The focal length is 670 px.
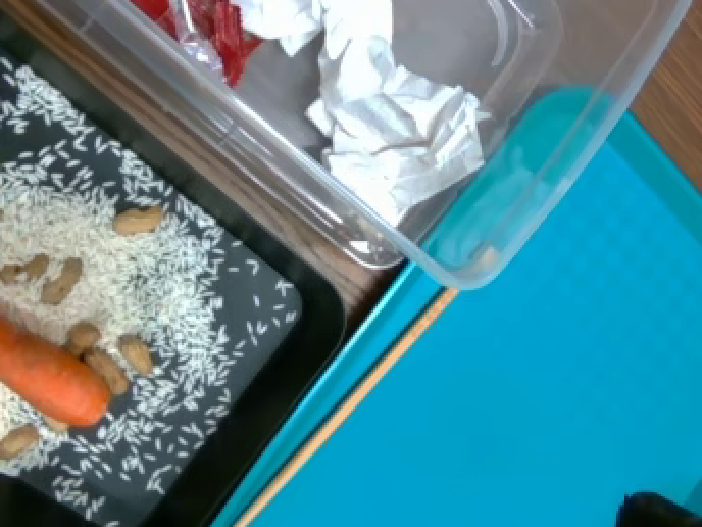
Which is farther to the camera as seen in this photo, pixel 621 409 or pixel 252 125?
pixel 621 409

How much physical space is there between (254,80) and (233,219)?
71 millimetres

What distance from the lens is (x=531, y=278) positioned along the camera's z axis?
1.366 feet

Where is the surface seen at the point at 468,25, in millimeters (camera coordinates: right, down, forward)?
(65, -134, 382)

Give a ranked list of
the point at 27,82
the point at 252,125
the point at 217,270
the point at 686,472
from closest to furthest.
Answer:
the point at 252,125, the point at 27,82, the point at 217,270, the point at 686,472

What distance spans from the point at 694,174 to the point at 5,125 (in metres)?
0.420

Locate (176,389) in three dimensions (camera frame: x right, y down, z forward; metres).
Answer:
(-0.093, 0.067, 0.346)

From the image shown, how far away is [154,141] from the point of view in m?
0.328

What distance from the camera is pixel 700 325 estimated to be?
470 mm

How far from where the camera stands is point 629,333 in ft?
1.472

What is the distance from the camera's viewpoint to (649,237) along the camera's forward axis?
44.5 centimetres

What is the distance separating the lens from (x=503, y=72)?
39.2 cm

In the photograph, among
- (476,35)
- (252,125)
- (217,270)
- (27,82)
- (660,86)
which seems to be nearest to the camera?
(252,125)

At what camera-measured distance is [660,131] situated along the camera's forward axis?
17.46 inches

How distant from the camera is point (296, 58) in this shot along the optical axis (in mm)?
339

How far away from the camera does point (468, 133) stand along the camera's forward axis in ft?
1.103

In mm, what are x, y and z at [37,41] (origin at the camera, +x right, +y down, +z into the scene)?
(-148, -105, 304)

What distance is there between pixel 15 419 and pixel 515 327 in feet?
0.945

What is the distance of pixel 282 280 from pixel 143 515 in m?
0.148

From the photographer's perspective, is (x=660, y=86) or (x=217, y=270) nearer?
(x=217, y=270)

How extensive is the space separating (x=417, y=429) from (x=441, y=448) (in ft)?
0.071

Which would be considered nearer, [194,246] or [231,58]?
[231,58]

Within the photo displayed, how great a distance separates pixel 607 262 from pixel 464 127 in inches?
6.33
